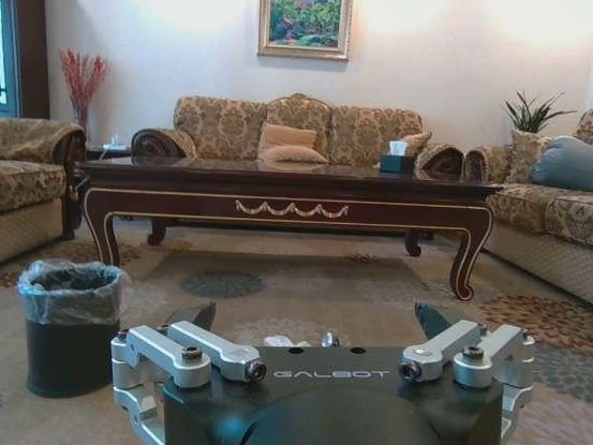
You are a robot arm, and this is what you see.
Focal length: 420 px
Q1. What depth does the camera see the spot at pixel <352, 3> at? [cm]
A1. 357.2 centimetres

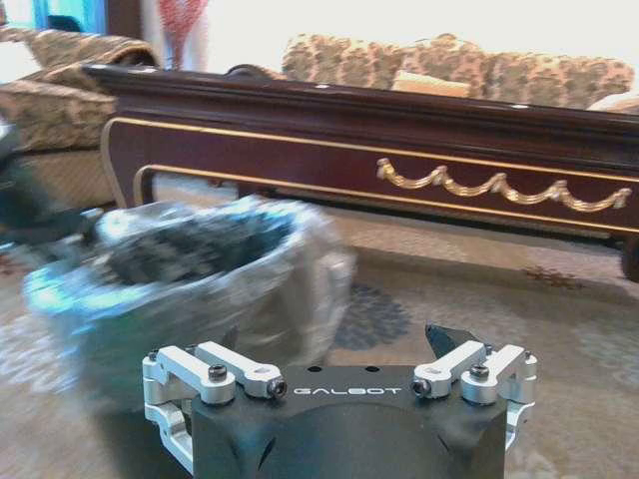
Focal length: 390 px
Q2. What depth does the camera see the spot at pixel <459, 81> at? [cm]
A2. 235.1 centimetres

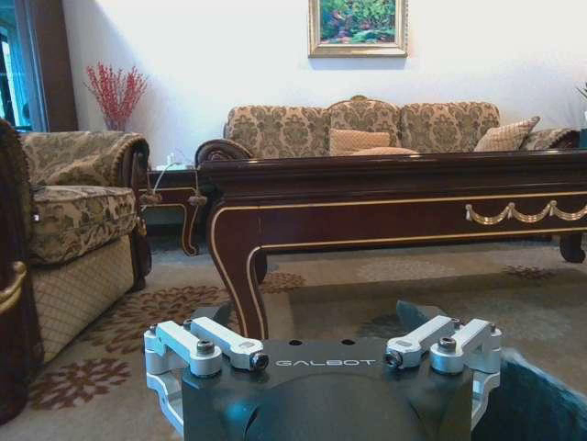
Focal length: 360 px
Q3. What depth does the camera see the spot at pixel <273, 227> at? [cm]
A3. 83.9 centimetres

